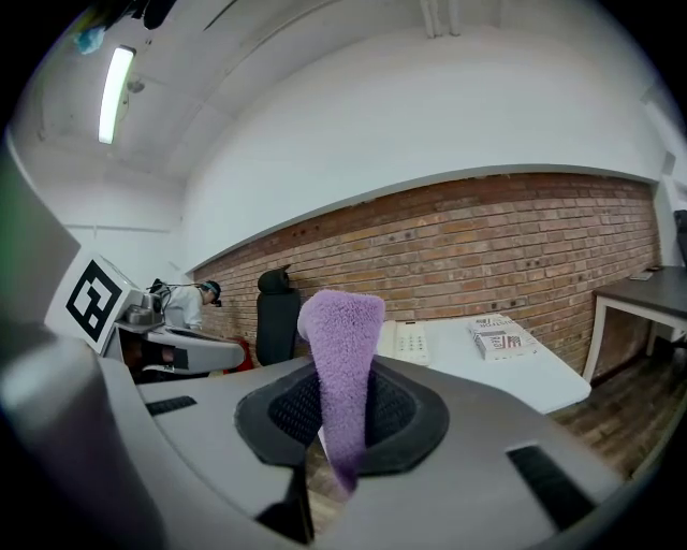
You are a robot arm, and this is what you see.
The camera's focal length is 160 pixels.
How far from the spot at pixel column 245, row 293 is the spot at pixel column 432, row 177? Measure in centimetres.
167.1cm
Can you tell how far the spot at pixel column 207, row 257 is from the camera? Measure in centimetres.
147.7cm
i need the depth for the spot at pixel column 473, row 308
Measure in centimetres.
67.1cm
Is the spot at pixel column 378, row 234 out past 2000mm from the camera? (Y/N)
N
